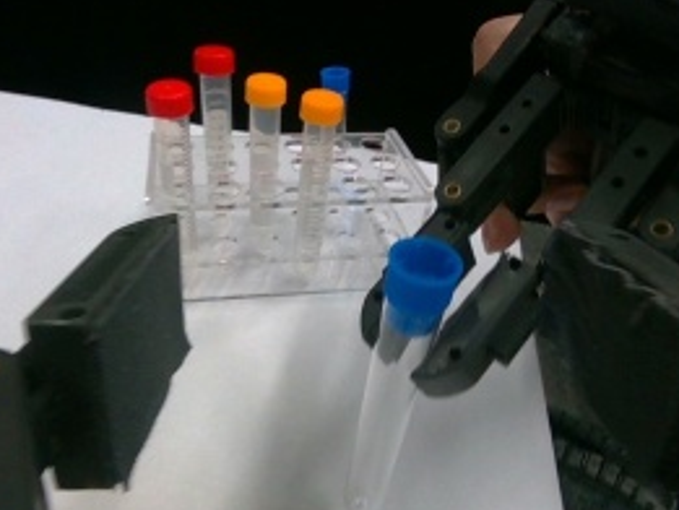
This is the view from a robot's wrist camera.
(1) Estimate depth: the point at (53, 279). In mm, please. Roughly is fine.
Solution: 329
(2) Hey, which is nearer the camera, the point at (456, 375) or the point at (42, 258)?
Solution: point at (456, 375)
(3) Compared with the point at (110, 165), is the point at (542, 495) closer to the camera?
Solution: yes
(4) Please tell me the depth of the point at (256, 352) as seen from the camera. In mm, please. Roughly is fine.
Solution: 303
